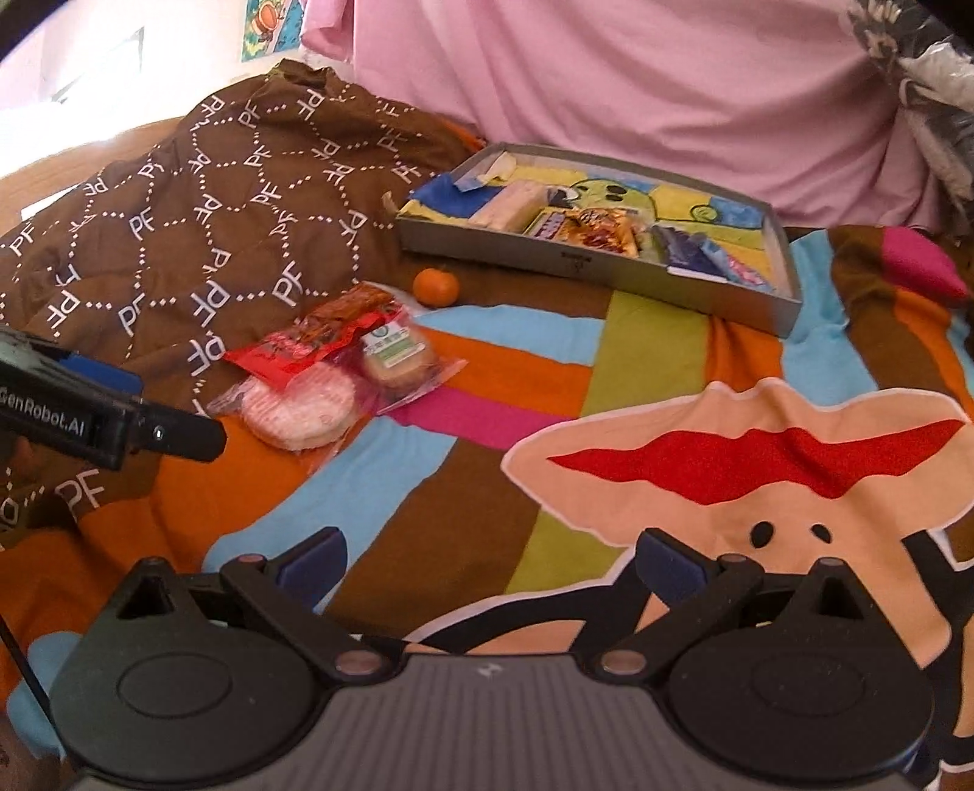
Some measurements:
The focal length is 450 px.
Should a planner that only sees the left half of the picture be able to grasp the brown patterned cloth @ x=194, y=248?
Yes

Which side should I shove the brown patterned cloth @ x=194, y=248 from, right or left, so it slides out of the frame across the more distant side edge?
Left

